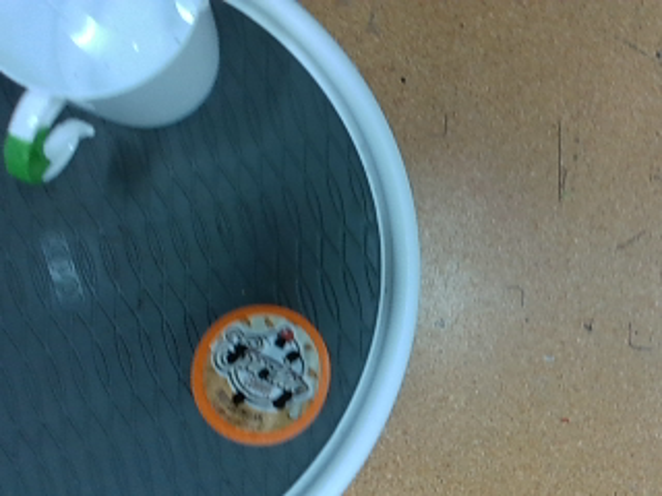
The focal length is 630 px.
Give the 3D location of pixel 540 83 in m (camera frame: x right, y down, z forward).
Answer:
(0.147, -0.121, 0.471)

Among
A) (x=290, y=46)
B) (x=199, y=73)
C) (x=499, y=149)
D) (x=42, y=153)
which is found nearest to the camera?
(x=42, y=153)

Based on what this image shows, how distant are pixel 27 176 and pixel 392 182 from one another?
0.14 m

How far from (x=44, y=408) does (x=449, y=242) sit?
0.952 feet

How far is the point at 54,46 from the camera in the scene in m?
0.23

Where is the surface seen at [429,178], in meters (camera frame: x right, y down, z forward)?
(0.064, -0.050, 0.462)

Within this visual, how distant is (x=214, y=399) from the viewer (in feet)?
0.75

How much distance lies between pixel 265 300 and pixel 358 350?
1.82 inches

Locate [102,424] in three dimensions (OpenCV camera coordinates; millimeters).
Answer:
(-101, 75, 269)

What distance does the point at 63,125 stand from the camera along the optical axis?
0.23m

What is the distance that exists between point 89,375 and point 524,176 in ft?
1.08

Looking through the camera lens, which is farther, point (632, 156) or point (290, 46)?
point (632, 156)

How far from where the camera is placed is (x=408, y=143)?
18.16 inches

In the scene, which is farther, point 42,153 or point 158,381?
point 158,381

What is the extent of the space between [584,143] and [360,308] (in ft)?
0.92

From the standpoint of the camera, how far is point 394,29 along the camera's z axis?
463 mm

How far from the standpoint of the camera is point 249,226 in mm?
277

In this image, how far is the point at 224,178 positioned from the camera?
27.7 cm

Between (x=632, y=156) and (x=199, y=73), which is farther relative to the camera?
(x=632, y=156)

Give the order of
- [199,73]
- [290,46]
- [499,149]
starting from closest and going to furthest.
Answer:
[199,73] → [290,46] → [499,149]

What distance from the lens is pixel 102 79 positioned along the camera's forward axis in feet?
0.82

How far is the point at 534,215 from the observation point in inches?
18.41
